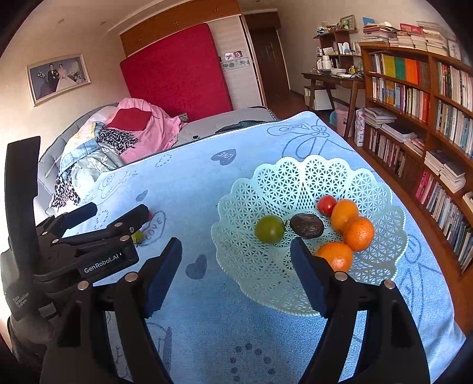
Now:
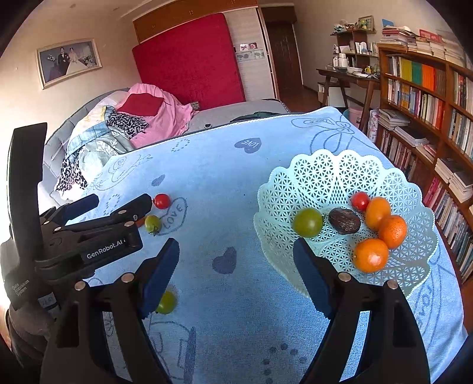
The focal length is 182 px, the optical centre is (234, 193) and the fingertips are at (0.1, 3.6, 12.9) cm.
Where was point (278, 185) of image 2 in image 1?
[241, 195]
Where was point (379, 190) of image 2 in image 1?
[348, 192]
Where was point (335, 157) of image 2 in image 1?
[299, 163]
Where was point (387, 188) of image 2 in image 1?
[356, 190]
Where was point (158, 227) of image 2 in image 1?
[140, 239]
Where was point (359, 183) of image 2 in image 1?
[327, 187]
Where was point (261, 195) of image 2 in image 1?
[221, 206]
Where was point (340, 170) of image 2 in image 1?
[306, 175]
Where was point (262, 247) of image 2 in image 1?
[217, 255]
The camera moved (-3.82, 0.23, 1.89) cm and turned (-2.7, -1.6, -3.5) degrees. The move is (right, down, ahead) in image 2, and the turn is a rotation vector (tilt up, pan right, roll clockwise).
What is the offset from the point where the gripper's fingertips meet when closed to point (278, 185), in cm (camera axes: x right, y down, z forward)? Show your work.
In image 1: (241, 195)
Lens distortion: small
Corrected for the turn = (241, 195) rotated by (2.7, 1.6, 3.5) degrees = (246, 187)
Parallax in x = 246 − 278 = -32 px
Pixels from centre = 246 − 234 = 12 px
Depth = (focal length × move right − pixels from centre × move ahead) ÷ parallax = (182 × (-3.82) − 12 × 1.89) ÷ (-32) = (-695.24 − 22.68) ÷ (-32) = -717.92 ÷ (-32) = 22.4 cm
Right of the camera ≈ 5.6 cm
Down from the camera ≈ -1.0 cm
From the fingertips = (right, down, depth) − fingertips = (5.6, -1.0, 22.4) − (0.1, 3.6, 12.9) = (5.5, -4.6, 9.5) cm
Between the fingers? no
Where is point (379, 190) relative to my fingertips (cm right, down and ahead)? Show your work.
In image 1: (348, 192)
Lens distortion: too large to triangulate
Estimated depth ≈ 19.5 cm
Right of the camera ≈ 20.4 cm
Down from the camera ≈ -0.5 cm
From the fingertips = (right, down, depth) − fingertips = (20.4, -0.5, 19.5) − (0.1, 3.6, 12.9) = (20.3, -4.1, 6.6) cm
Between the fingers? no
